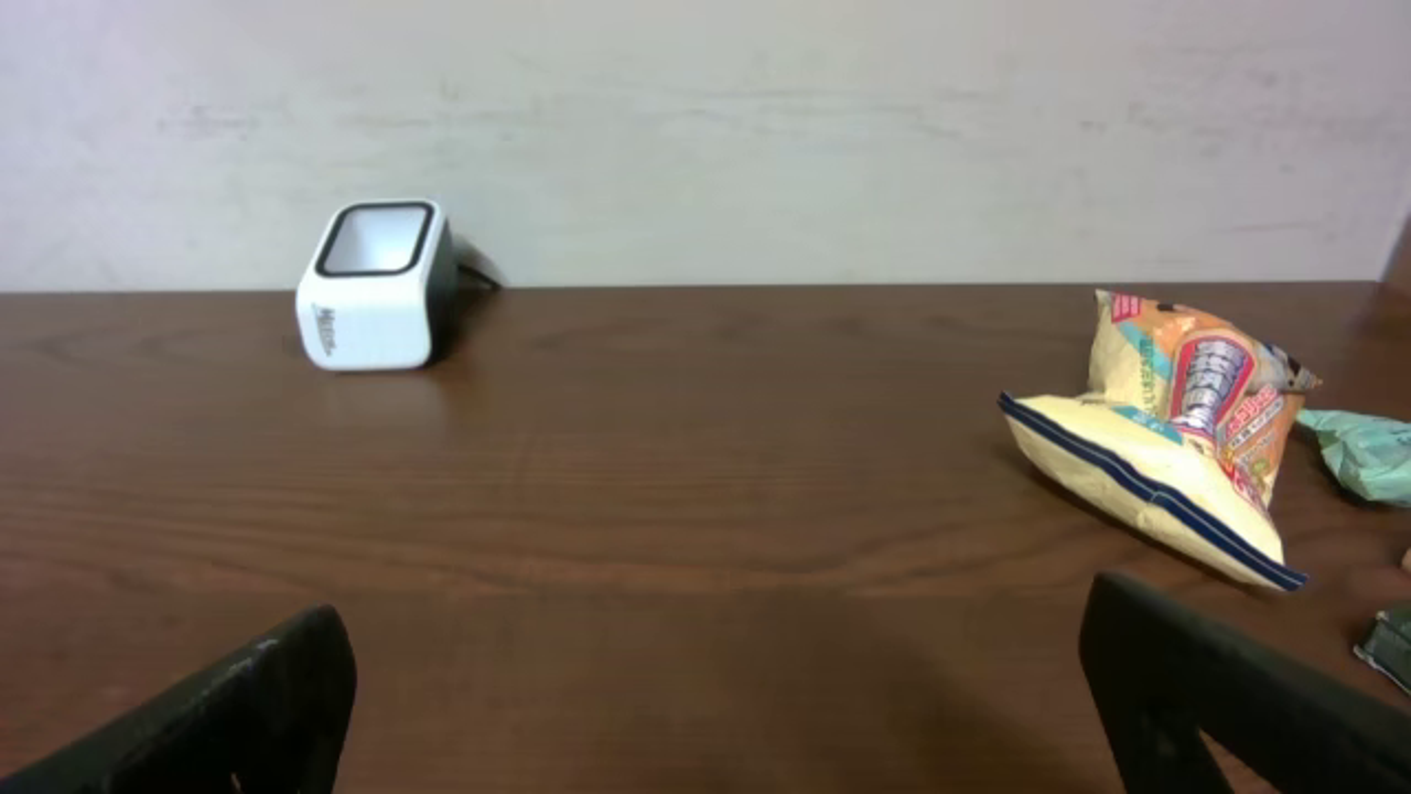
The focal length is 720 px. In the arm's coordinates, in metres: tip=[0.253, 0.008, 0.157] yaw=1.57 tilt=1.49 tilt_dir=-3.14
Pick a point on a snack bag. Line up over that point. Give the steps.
Snack bag: at (1162, 444)
Spot straight below the gripper: below the image
Gap right in the image ~ 0.209 m
Gap up in the image ~ 0.208 m
Image right, in the arm's axes = (cos(yaw), sin(yaw)) = (cos(1.57), sin(1.57)) = (0.001, 1.000)
Image up, in the arm's axes = (-sin(yaw), cos(yaw)) = (-1.000, 0.001)
Move = gap right * image right + gap up * image up = 0.209 * (0.001, 1.000) + 0.208 * (-1.000, 0.001) = (-0.208, 0.209) m
Goal = tip + move = (0.253, 0.008) + (-0.208, 0.209) = (0.045, 0.217) m
Length of the move = sqrt((-0.208)**2 + 0.209**2) = 0.295 m
Lined up to begin with (within 0.02 m)? 0.295 >= 0.02, so no
